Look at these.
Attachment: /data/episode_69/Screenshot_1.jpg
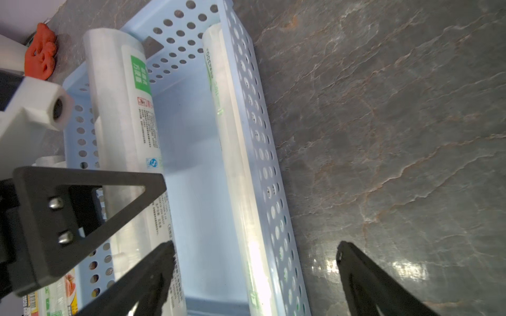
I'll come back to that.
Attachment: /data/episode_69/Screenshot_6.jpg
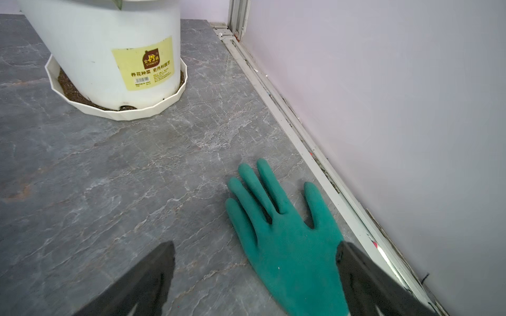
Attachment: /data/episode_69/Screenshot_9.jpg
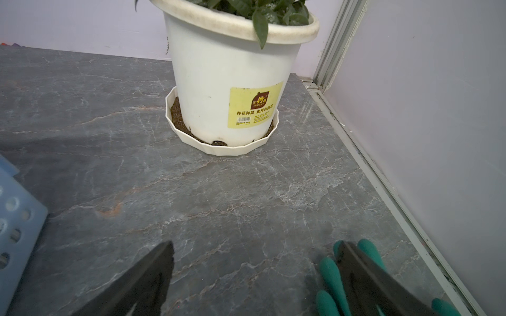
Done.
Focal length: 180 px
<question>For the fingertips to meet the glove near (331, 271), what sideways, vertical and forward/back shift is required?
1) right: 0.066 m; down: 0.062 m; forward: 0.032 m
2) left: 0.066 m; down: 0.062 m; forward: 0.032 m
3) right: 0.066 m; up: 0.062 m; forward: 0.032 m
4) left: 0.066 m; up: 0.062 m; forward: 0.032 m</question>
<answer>1</answer>
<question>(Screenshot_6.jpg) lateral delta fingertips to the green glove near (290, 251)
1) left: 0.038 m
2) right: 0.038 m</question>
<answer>2</answer>
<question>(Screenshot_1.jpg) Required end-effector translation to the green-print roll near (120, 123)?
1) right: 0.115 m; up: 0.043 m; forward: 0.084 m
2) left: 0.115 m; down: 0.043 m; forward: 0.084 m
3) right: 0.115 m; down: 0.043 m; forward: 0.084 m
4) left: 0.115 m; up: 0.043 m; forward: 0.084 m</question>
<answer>4</answer>
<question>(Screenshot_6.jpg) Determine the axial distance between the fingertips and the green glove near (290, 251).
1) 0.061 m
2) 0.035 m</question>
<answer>1</answer>
